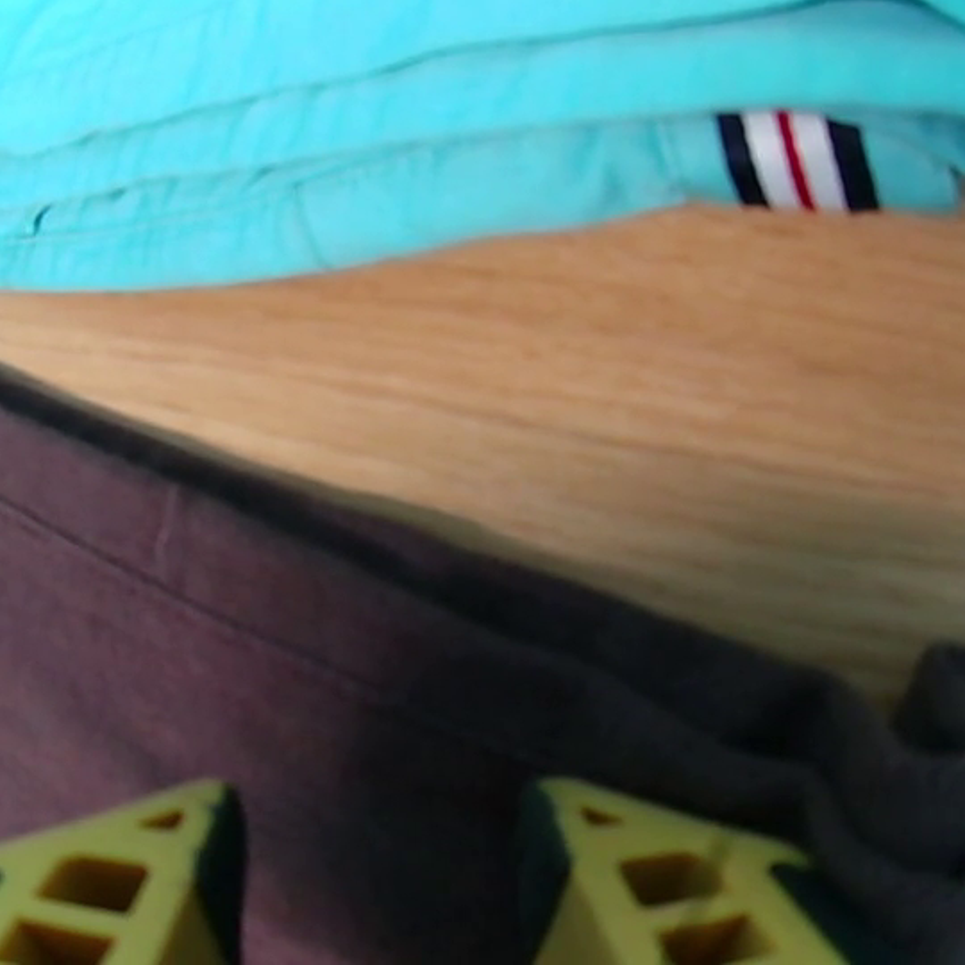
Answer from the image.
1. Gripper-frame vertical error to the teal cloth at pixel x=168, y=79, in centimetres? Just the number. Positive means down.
-9
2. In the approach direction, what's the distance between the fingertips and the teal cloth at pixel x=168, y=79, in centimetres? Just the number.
9
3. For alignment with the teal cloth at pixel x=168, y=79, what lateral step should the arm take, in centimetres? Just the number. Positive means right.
-4
